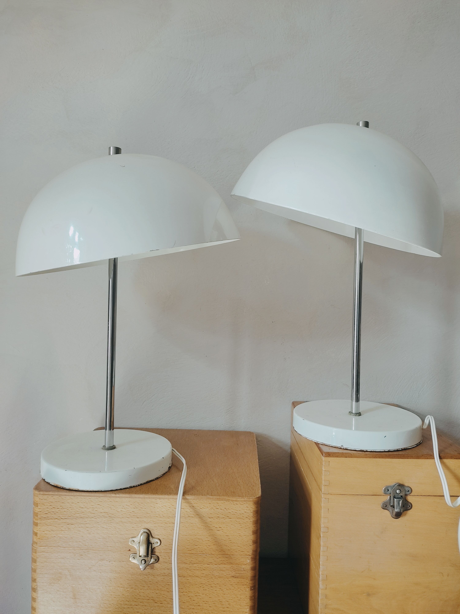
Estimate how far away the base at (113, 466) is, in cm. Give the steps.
Opposite edges: (40, 459), (171, 459)
True size ≈ 18.8 cm
Size in pixels = 171 − 40 = 131 px
Focal length ≈ 460 px
Depth = focal length × true size / size in pixels = 460 × 18.8 / 131 = 66.0 cm
